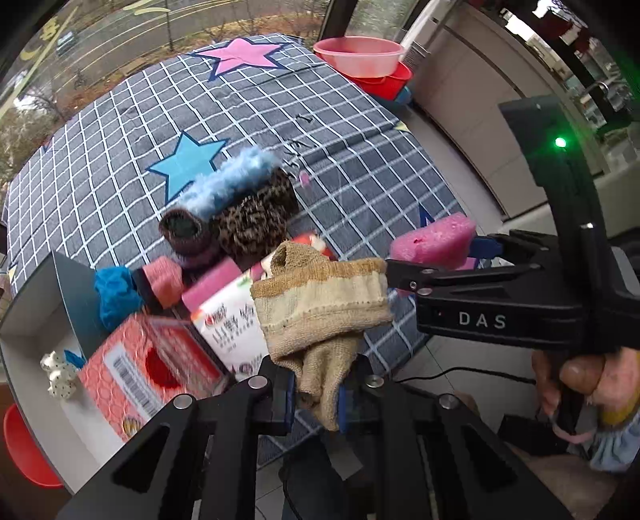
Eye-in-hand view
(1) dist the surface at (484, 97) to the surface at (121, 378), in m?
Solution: ~1.469 meters
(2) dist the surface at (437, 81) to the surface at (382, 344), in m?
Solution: ~1.402 meters
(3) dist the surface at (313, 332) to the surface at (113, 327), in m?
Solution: ~0.244 meters
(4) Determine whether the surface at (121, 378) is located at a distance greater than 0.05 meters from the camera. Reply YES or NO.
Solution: YES
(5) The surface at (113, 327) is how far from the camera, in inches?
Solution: ~7.6 inches
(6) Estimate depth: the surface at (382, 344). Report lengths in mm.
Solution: ~294 millimeters
